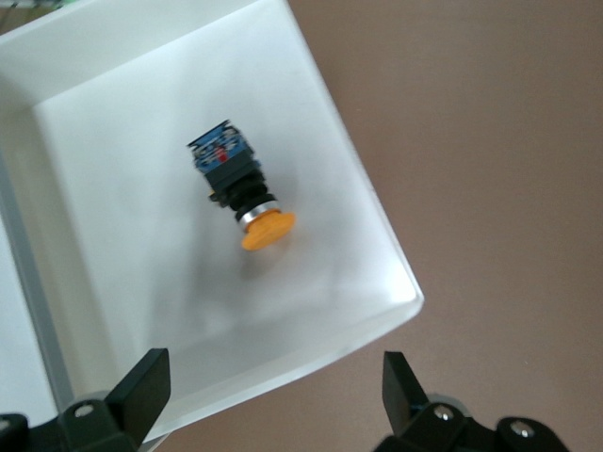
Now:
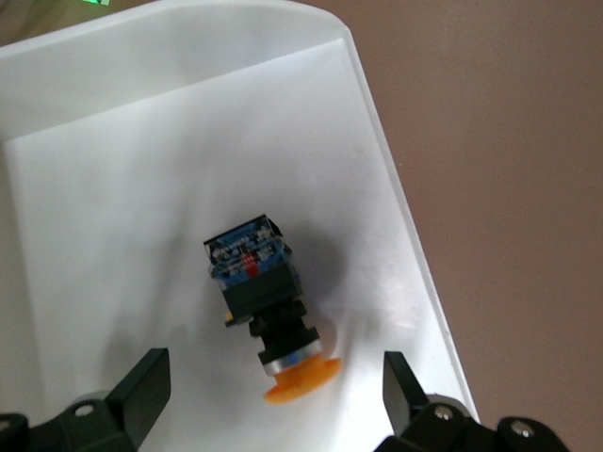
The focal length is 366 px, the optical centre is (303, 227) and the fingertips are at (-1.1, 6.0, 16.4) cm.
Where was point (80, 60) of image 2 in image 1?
[83, 28]
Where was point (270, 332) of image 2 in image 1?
[241, 199]
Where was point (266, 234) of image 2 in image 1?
[230, 132]
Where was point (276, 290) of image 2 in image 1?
[241, 168]
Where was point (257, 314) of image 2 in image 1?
[230, 188]
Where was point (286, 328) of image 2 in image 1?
[252, 194]
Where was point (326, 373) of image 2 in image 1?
[285, 221]
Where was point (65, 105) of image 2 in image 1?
[76, 68]
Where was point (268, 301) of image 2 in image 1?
[236, 177]
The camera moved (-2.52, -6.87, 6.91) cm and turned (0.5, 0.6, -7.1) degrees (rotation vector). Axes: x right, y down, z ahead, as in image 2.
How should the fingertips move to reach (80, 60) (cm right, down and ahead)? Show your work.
Match in image 1: (83, 28)
Lens distortion: small
Corrected for the turn = (83, 28) rotated by (-0.5, -0.6, 7.1) degrees = (105, 5)
Parallax in y = 5 − 60 = -55 px
Pixels from centre = 5 − 227 = -222 px
Depth = (focal length × move down − pixels from centre × move ahead) / parallax = (366 × (-6.87) − (-222) × 6.91) / (-55) = (-2514.42 − (-1534.02)) / (-55) = -980.4 / (-55) = 17.8 cm
Right of the camera ≈ -11.0 cm
Down from the camera ≈ -8.2 cm
From the fingertips = (right, down, depth) − fingertips = (-11.0, -8.2, 17.8) − (-1.1, 6.0, 16.4) = (-9.9, -14.2, 1.4) cm
Between the fingers? no
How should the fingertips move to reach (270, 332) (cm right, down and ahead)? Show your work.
Match in image 1: (241, 199)
Lens distortion: small
Corrected for the turn = (241, 199) rotated by (-0.5, -0.6, 7.1) degrees = (241, 194)
Parallax in y = 194 − 332 = -138 px
Pixels from centre = 194 − 227 = -33 px
Depth = (focal length × move down − pixels from centre × move ahead) / parallax = (366 × (-6.87) − (-33) × 6.91) / (-138) = (-2514.42 − (-228.03)) / (-138) = -2286.39 / (-138) = 16.6 cm
Right of the camera = (x − centre x) × depth / focal length = (270 − 303) × 16.6 / 366 = -1.5 cm
Down from the camera = (y − centre y) × depth / focal length = (332 − 227) × 16.6 / 366 = 4.8 cm
From the fingertips = (right, down, depth) − fingertips = (-1.5, 4.8, 16.6) − (-1.1, 6.0, 16.4) = (-0.4, -1.2, 0.2) cm
Between the fingers? maybe
